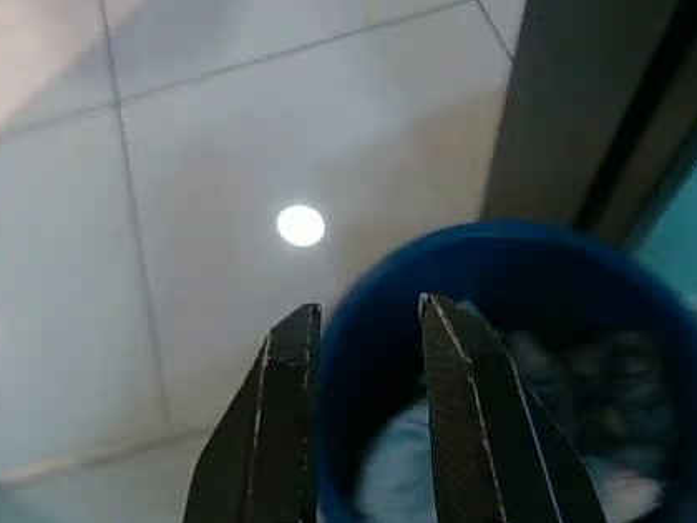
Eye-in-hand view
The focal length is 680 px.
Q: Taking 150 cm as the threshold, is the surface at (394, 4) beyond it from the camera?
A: no
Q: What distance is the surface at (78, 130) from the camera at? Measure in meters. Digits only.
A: 0.92
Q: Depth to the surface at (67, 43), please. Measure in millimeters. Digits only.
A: 990
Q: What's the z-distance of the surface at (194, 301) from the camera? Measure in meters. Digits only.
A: 0.82
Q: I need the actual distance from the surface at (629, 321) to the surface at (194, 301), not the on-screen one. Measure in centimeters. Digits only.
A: 49
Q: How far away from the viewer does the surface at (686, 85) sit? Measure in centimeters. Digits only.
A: 39
